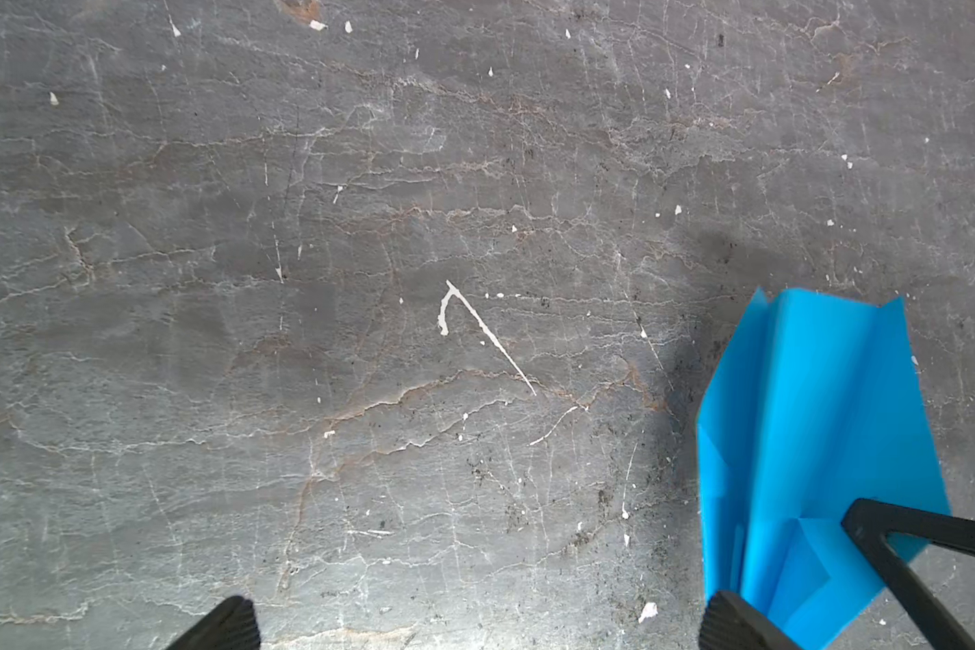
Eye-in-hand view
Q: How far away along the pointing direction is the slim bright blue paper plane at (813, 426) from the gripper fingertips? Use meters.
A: Approximately 0.118 m.
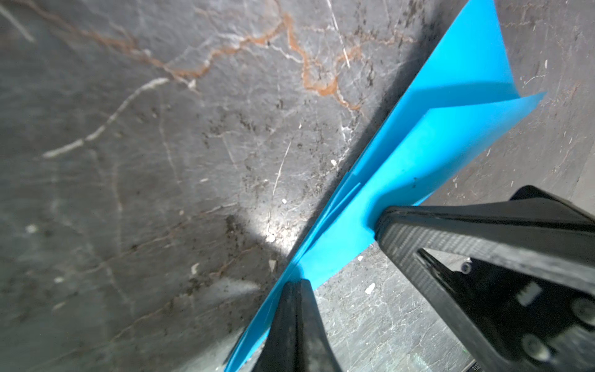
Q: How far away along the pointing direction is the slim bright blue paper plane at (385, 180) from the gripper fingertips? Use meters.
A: Approximately 0.025 m.
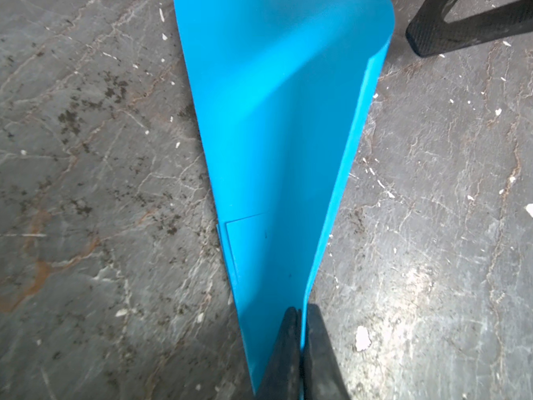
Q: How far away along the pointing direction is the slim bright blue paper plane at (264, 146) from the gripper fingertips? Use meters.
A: Approximately 0.046 m.
